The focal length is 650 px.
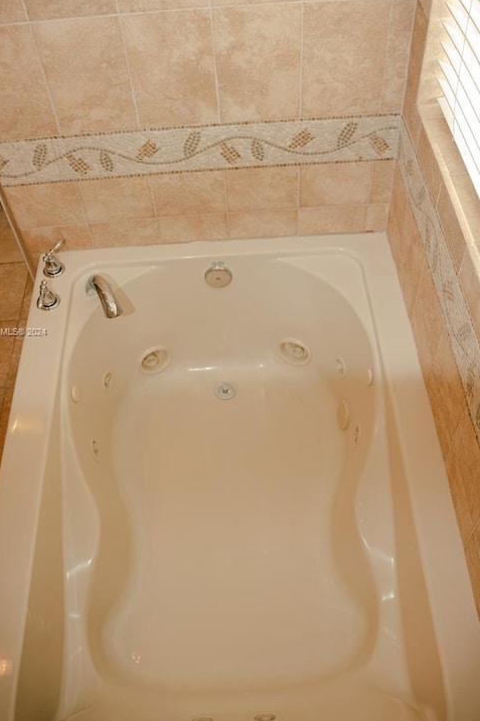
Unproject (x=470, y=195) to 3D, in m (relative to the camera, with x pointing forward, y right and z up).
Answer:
(1.30, 0.46, 0.33)

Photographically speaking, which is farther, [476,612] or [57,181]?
[57,181]

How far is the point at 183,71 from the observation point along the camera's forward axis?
61.8 inches

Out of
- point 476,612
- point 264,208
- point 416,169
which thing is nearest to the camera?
point 476,612

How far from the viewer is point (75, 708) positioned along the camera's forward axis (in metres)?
1.44

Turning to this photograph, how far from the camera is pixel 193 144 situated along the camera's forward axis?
1.72 metres

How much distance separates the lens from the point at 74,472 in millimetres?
1631

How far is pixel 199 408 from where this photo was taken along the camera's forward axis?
211 cm

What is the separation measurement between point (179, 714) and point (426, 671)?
0.54 meters

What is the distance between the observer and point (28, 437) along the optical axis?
159 cm

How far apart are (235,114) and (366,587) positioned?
1234 mm

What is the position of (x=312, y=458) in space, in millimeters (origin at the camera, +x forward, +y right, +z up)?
(1966, 217, -292)

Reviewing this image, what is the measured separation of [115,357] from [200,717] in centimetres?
103

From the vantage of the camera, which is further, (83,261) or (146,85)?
(83,261)

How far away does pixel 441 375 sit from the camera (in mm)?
1458

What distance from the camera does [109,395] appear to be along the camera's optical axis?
6.66ft

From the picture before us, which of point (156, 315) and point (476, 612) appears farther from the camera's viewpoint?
point (156, 315)

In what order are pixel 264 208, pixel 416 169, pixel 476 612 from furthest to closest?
pixel 264 208 > pixel 416 169 > pixel 476 612

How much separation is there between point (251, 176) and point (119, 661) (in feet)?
4.26

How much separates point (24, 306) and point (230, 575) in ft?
4.29

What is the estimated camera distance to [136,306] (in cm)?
202

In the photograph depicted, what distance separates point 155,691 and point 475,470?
0.90 m

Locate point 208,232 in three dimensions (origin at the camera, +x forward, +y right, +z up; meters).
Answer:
(1.96, -0.09, 0.39)
